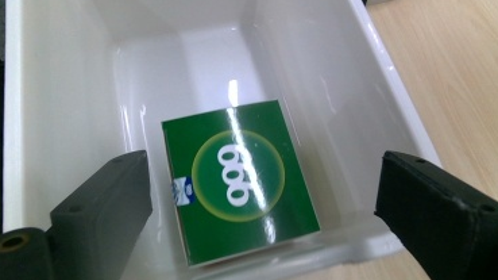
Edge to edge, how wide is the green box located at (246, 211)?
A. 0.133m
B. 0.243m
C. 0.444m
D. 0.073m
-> D
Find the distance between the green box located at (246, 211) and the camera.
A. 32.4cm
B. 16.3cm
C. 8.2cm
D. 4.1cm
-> B
